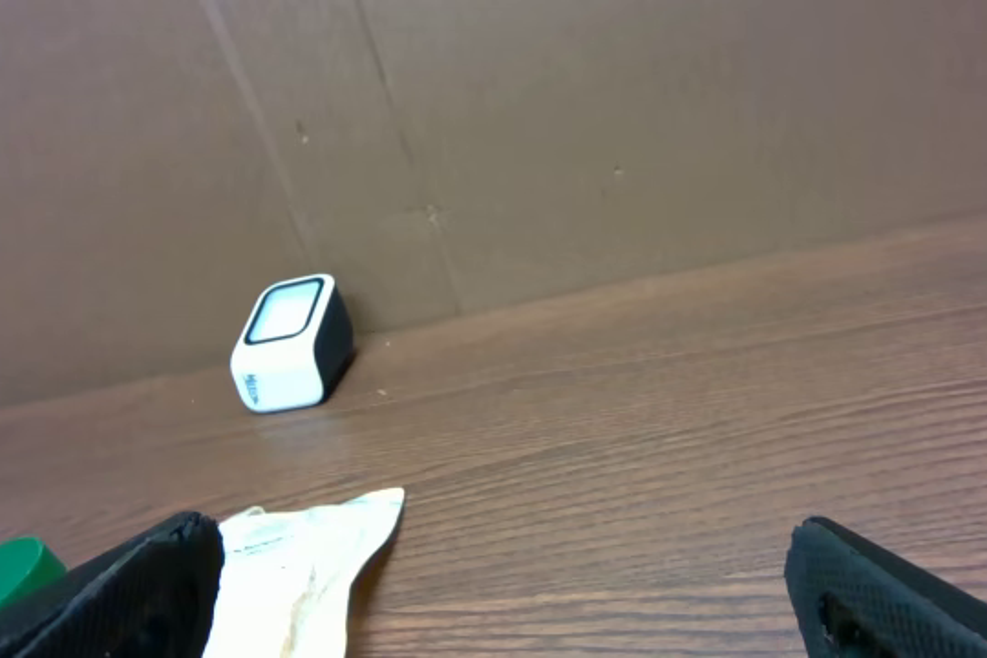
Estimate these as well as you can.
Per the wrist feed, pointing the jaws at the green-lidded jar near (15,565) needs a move down.
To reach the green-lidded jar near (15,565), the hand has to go left.
